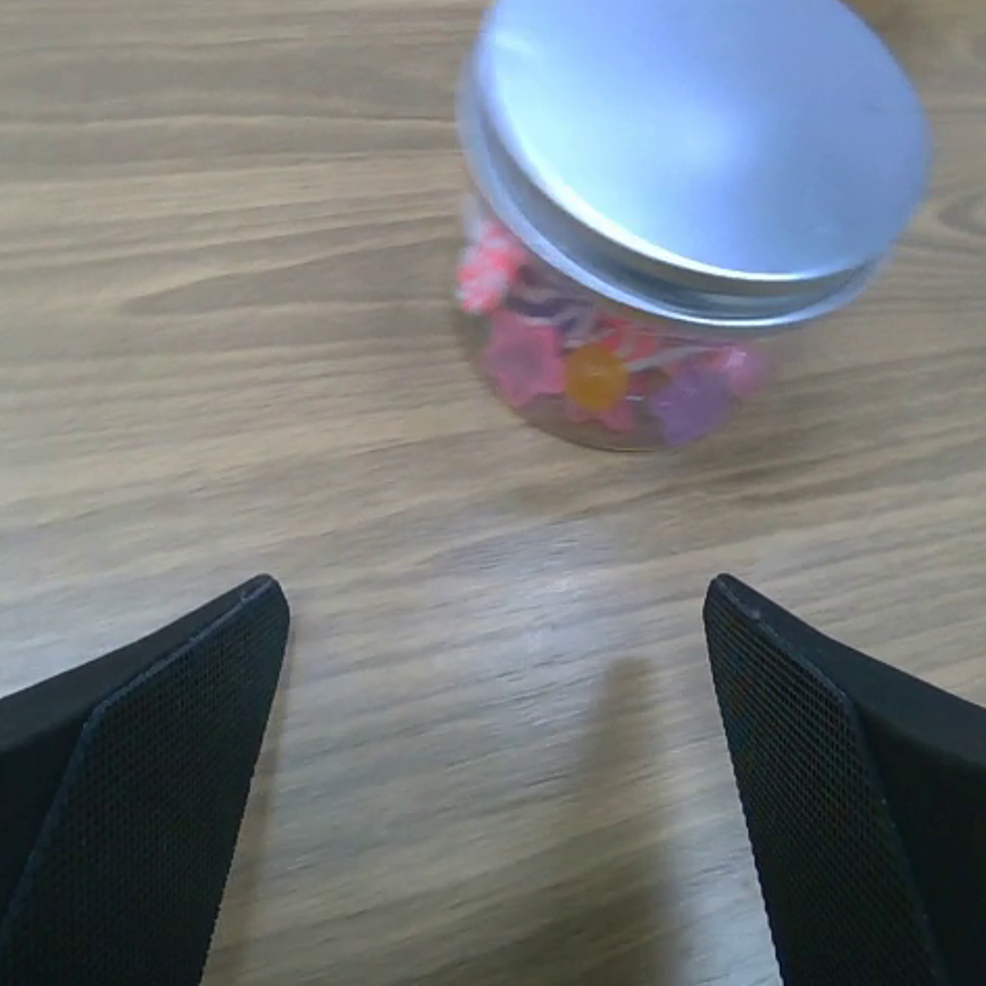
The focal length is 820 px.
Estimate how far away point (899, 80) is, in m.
0.154
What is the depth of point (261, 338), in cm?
18.1
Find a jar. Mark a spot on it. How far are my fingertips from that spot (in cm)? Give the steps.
Where the fingertips would meet: at (491, 598), depth ≈ 14.9 cm
Jar: at (699, 157), depth ≈ 13.6 cm
Forward = object depth − fingertip depth = 13.6 − 14.9 = -1.3 cm
Right of the fingertips ≈ 3.5 cm
Down from the fingertips ≈ -7.5 cm
Total distance = √(forward² + right² + down²) = √((-1.3)² + 3.5² + (-7.5)²) = 8.4 cm
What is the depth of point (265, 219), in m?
0.194
